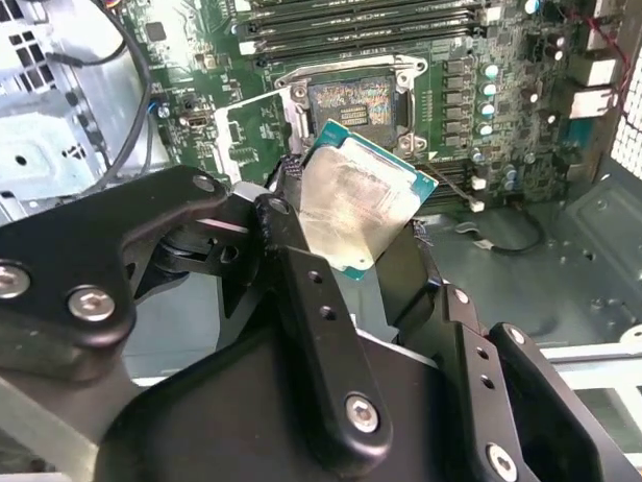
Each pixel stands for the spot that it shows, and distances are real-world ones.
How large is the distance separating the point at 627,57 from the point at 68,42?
14.04 inches

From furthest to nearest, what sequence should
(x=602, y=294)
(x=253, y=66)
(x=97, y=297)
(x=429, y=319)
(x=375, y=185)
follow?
(x=253, y=66), (x=602, y=294), (x=375, y=185), (x=429, y=319), (x=97, y=297)

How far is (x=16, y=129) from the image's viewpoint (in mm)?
217

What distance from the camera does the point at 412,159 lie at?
31.1 centimetres

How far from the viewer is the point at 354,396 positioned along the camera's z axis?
2.51 inches

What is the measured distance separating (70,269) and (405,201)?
10.7 centimetres

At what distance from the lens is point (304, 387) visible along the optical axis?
65 mm

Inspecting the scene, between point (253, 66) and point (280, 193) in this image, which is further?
point (253, 66)

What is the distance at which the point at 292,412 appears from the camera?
6.5 cm

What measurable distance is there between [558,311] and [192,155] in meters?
0.269

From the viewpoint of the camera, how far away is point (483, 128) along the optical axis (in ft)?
0.946

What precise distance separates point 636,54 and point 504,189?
0.387 feet

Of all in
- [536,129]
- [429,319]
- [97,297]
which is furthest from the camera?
[536,129]

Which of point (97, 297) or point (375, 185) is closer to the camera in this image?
point (97, 297)

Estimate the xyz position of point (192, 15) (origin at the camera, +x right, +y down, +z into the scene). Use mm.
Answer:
(-81, -142, 257)

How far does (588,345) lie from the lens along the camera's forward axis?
0.215 m

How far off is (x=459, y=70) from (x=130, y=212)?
9.88 inches

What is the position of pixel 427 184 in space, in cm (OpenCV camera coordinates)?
(3.7, -2.0, 14.2)

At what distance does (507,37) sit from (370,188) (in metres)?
0.192

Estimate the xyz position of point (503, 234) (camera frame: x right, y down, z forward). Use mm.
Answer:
(138, -5, 310)

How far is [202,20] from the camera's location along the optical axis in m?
0.258

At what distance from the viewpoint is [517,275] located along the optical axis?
27.6cm
